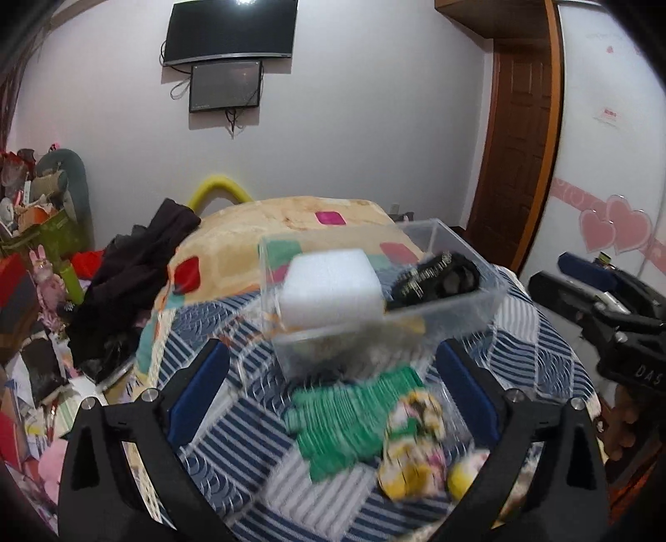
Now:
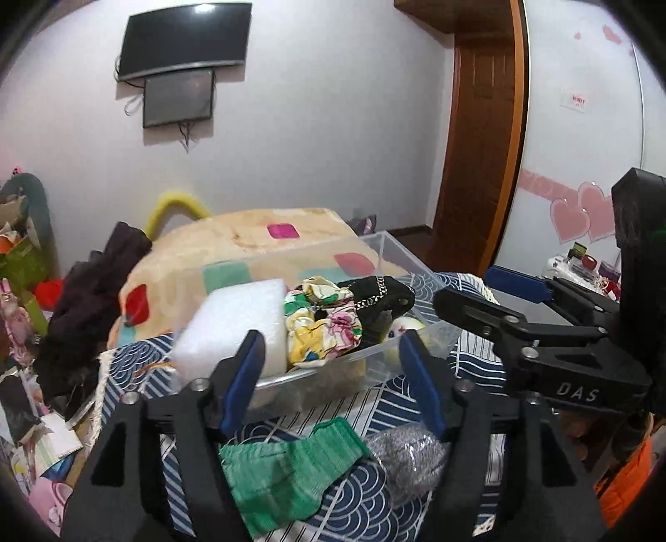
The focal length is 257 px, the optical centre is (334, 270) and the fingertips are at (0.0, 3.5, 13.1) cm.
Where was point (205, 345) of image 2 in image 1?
[309, 290]
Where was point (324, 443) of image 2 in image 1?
[392, 387]
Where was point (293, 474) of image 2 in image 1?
[364, 415]
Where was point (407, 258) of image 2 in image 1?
[461, 244]
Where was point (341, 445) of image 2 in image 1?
[407, 388]
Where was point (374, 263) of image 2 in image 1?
[416, 253]
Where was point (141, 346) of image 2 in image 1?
[207, 306]
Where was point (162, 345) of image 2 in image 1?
[232, 304]
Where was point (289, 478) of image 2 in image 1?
[361, 419]
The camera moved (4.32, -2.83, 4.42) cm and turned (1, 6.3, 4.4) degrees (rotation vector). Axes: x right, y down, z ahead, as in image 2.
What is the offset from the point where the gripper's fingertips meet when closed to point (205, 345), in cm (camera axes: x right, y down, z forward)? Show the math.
Match in image 1: (309, 290)
Lens distortion: too large to triangulate
Estimated depth ≈ 14.7 cm
Right of the camera ≈ -8.4 cm
Down from the camera ≈ 4.9 cm
Offset = (right, down, depth) − fingertips = (-8.4, 4.9, 14.7) − (0.0, 3.5, 13.1) = (-8.4, 1.4, 1.6) cm
If I closed now, would that point be between the fingertips? no
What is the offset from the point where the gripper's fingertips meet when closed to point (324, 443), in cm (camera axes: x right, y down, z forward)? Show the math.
Match in image 1: (392, 387)
Lens distortion: too large to triangulate
Estimated depth ≈ 15.9 cm
Right of the camera ≈ -0.7 cm
Down from the camera ≈ 12.8 cm
Offset = (right, down, depth) − fingertips = (-0.7, 12.8, 15.9) − (0.0, 3.5, 13.1) = (-0.7, 9.3, 2.8) cm
If I closed now, would that point be between the fingertips? no
